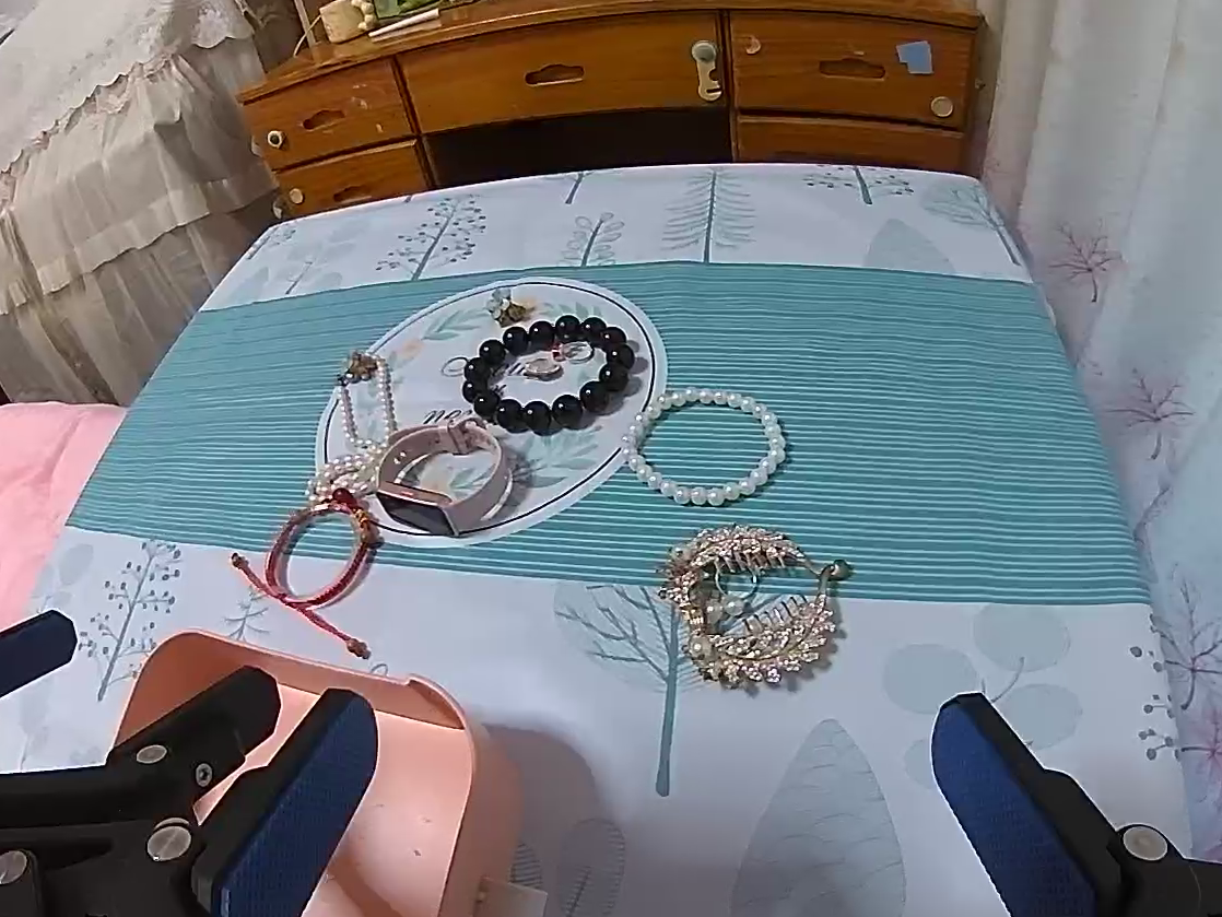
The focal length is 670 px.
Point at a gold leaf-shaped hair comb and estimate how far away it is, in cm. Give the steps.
Position in the image: (751, 607)
Endpoints: (659, 588), (837, 629)
Size in the image = sqrt((837 - 659)^2 + (629 - 588)^2) = 183 px
True size: about 7.5 cm
Depth = focal length * true size / size in the image = 670 * 7.5 / 183 = 27.5 cm
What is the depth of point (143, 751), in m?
0.10
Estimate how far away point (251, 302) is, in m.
0.48
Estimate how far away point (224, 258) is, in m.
1.05
